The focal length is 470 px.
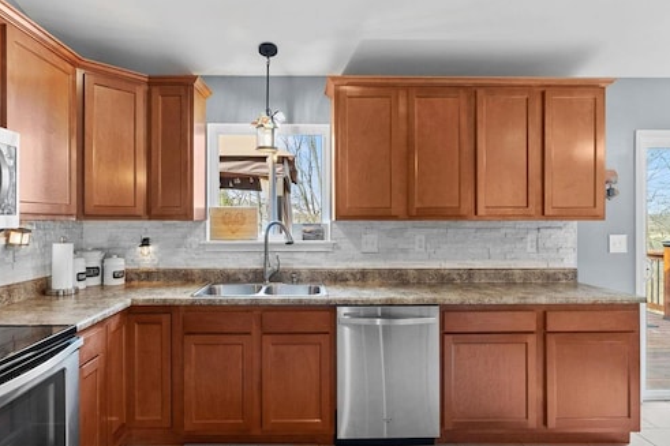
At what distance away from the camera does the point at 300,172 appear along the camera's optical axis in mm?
3525

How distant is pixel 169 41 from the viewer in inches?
114

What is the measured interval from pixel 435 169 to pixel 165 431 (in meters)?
2.30

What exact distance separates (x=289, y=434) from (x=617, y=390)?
6.29 ft

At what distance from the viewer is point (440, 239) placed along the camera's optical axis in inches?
137

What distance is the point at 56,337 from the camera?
1809 millimetres

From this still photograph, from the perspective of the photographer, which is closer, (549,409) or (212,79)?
(549,409)

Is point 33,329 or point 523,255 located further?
point 523,255

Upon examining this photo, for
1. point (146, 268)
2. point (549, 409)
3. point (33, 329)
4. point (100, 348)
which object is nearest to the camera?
point (33, 329)

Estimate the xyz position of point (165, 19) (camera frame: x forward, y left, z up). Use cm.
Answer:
(266, 97, 117)

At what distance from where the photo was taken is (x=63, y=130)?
8.26 ft

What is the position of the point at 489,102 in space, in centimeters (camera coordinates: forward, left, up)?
(311, -100, 78)

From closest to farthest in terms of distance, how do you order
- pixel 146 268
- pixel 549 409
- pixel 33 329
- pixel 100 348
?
pixel 33 329 < pixel 100 348 < pixel 549 409 < pixel 146 268

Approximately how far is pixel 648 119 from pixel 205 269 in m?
3.44

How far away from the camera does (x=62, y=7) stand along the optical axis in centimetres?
254

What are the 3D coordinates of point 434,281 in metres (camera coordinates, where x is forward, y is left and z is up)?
(3.41, -0.71, -0.42)

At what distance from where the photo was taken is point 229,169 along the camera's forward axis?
3.50m

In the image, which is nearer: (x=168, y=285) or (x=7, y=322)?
(x=7, y=322)

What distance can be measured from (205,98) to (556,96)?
2.39 meters

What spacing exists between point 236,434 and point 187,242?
1.38 metres

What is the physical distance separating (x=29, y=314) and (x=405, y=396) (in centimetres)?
203

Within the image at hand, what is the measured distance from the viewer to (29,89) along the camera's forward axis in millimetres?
2193

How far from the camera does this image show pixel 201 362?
2678 millimetres
